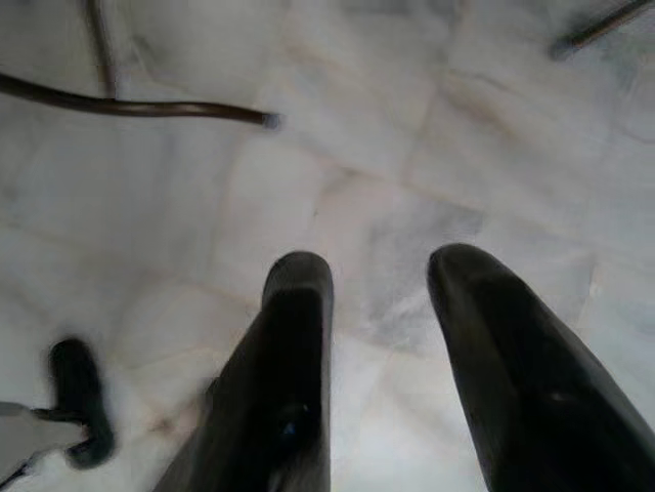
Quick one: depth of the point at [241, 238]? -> 64.8 cm
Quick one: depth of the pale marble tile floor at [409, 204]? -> 65.4 cm
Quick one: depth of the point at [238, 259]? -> 64.5 cm
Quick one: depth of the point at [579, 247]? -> 64.5 cm
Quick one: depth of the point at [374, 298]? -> 63.9 cm
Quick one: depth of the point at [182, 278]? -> 64.2 cm
